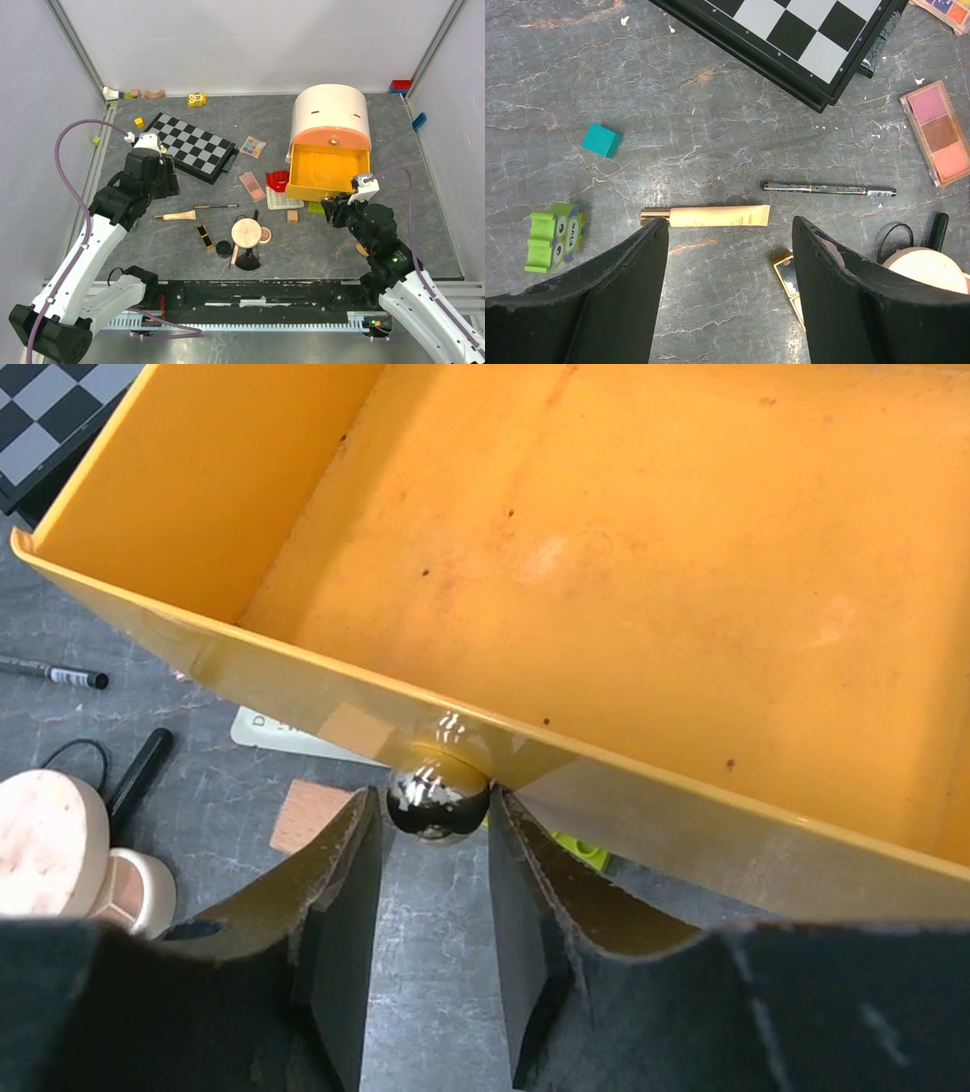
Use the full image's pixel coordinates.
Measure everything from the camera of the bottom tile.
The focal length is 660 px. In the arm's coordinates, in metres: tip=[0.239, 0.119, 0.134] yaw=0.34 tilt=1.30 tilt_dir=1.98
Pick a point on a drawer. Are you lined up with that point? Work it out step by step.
Drawer: pixel (651, 561)
Where the gripper would land if lowered straight down: (434, 803)
Error right in the picture ≈ 0.058 m
Error up in the picture ≈ 0.076 m
Picture right, in the arm's axes = (cos(yaw), sin(yaw)) = (cos(0.34), sin(0.34)) = (0.943, 0.333)
Picture up, in the arm's axes = (-sin(yaw), cos(yaw)) = (-0.333, 0.943)
Move = error right × picture right + error up × picture up = 0.058 × (0.943, 0.333) + 0.076 × (-0.333, 0.943) = (0.029, 0.091) m
Goal = tip + move = (0.239, 0.119) + (0.029, 0.091) = (0.268, 0.210) m
Length of the move = √(0.029² + 0.091²) = 0.096 m
Lined up (within 0.02 m)? 0.096 ≥ 0.02, so no
